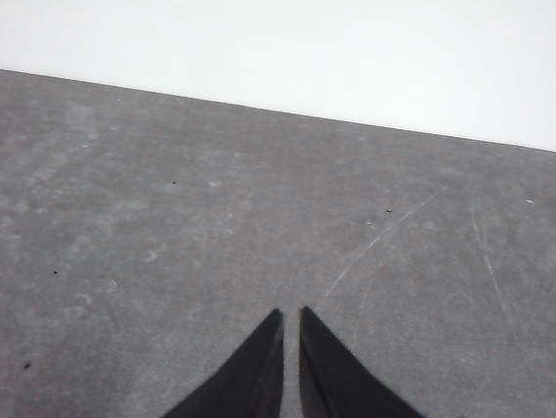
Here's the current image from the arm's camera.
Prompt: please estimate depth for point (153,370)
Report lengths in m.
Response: 0.257 metres

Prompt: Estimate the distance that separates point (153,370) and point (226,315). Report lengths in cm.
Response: 6.2 centimetres

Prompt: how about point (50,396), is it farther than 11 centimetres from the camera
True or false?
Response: True

